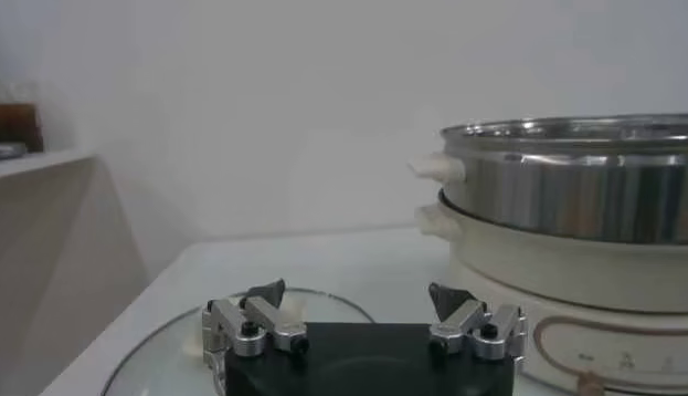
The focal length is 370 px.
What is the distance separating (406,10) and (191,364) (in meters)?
0.642

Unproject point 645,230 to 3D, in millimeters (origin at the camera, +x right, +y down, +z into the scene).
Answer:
(204, 22, 243)

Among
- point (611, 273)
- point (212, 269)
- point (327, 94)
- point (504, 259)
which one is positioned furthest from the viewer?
point (327, 94)

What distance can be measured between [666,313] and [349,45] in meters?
0.586

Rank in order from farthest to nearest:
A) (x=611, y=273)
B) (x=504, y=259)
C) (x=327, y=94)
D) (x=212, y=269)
(x=327, y=94), (x=212, y=269), (x=504, y=259), (x=611, y=273)

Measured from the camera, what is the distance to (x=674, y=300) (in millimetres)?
248

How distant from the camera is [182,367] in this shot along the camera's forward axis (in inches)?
15.16

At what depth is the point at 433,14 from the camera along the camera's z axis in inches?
25.84

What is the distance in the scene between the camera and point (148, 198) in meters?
0.725

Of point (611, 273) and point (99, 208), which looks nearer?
point (611, 273)

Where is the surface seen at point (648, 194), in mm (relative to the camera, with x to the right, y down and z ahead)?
(203, -3, 241)

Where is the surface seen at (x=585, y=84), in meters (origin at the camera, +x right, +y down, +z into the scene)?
(0.456, -0.213, 0.685)

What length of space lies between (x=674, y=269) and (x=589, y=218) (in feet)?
0.194

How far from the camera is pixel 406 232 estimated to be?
2.349ft

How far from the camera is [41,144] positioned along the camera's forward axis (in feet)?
2.166

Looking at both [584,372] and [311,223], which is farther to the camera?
[311,223]

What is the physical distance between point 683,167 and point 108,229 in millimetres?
868

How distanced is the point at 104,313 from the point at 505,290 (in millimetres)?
830

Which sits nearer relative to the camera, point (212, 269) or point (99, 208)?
point (212, 269)

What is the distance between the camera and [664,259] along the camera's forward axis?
0.244m

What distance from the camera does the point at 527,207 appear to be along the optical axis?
11.40 inches

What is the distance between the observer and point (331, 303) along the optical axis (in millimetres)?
488

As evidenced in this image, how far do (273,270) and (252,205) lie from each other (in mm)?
182
